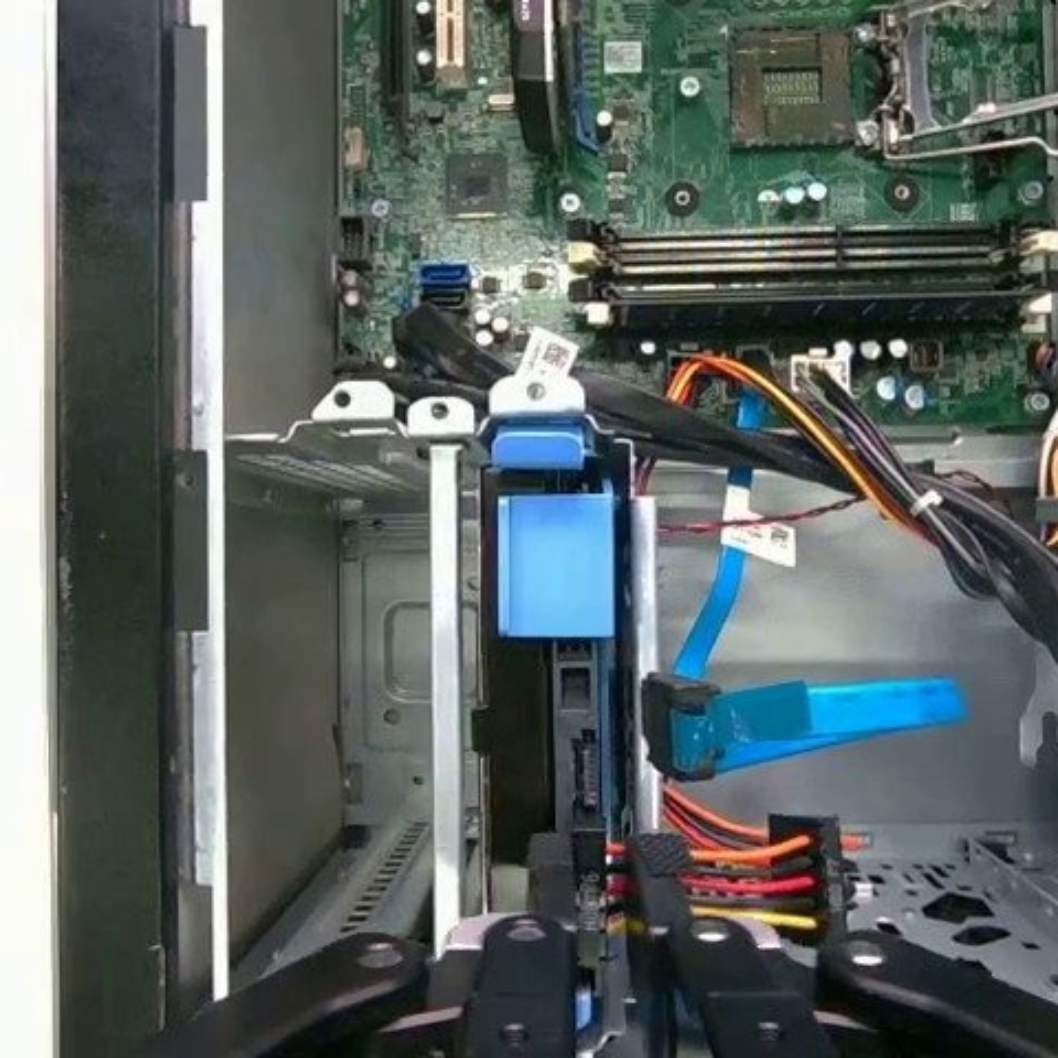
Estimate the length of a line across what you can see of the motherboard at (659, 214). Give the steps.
Real size ≈ 24.0 cm
Edge pixels: (342, 214), (1050, 214)
Size in pixels = 1050 - 342 = 708 px
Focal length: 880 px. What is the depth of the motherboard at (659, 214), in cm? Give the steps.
Depth = focal length * real size / size in pixels = 880 * 24.0 / 708 = 29.8 cm
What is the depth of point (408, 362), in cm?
28.6
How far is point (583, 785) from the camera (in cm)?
16.4
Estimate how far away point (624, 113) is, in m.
0.302
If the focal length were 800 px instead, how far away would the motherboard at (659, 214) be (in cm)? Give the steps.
Depth = focal length * real size / size in pixels = 800 * 24.0 / 708 = 27.1 cm
